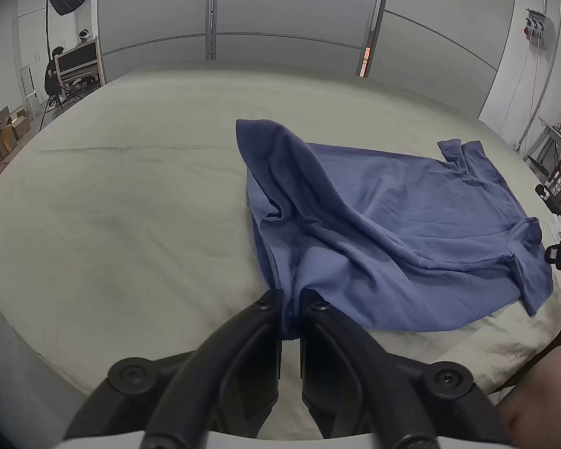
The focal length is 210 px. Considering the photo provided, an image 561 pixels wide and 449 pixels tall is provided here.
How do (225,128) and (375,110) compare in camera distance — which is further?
(375,110)

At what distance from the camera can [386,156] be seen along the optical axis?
34.7cm

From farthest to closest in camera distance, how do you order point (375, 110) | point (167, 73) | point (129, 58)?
point (129, 58) > point (167, 73) > point (375, 110)

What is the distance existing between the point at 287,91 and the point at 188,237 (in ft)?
1.646

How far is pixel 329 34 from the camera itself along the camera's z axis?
917 mm

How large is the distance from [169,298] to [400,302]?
0.228 m

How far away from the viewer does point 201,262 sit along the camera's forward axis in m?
0.221

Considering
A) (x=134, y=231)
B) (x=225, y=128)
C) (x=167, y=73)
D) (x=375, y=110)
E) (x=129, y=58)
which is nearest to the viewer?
(x=134, y=231)

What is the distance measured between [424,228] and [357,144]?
0.723 feet

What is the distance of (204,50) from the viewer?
1011 mm

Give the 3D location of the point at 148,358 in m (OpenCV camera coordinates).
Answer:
(-0.126, 0.131, 0.155)

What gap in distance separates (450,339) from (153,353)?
0.307 metres

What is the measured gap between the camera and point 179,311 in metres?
0.188

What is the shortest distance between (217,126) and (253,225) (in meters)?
0.248

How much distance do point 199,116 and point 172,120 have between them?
0.062 metres

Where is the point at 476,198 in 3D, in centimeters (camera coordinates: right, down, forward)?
(38.9, -3.9, 30.3)

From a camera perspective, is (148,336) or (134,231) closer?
(148,336)

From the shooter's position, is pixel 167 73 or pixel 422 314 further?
pixel 167 73

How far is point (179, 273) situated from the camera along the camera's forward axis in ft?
0.689

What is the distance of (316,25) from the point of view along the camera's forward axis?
88.0 centimetres

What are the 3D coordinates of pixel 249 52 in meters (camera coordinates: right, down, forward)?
(-0.217, -1.070, 1.044)

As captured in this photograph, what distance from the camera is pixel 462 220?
265 millimetres

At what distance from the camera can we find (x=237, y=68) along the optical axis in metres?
0.677
